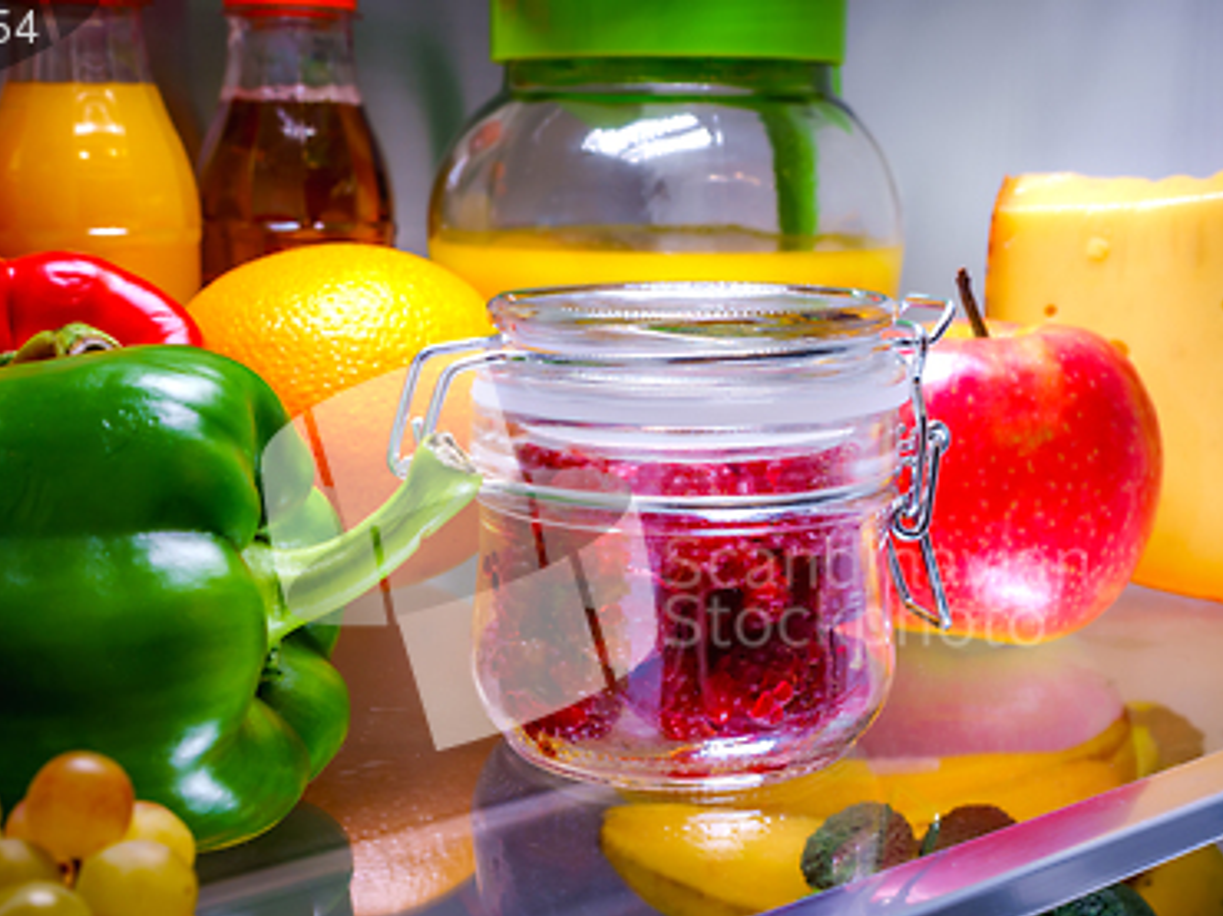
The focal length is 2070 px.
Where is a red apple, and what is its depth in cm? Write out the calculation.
Location: (1036, 481)
Opposite edges: (1023, 639), (1049, 325)
Apparent size = √((1049 − 1023)² + (639 − 325)²) = 315 px
Actual size ≈ 7.9 cm
Distance from the camera = focal length × actual size ÷ apparent size = 2070 × 7.9 ÷ 315 = 51.9 cm
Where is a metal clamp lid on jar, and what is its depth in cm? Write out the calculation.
Location: (715, 342)
Opposite edges: (424, 348), (946, 428)
Apparent size = √((946 − 424)² + (428 − 348)²) = 528 px
Actual size ≈ 10.6 cm
Distance from the camera = focal length × actual size ÷ apparent size = 2070 × 10.6 ÷ 528 = 41.6 cm
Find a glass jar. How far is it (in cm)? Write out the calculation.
Location: (692, 524)
Opposite edges: (652, 782), (725, 286)
Apparent size = √((725 − 652)² + (782 − 286)²) = 501 px
Actual size ≈ 10.0 cm
Distance from the camera = focal length × actual size ÷ apparent size = 2070 × 10.0 ÷ 501 = 41.3 cm
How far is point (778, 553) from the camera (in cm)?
41.4
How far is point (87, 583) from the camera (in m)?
0.36
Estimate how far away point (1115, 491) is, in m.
0.52
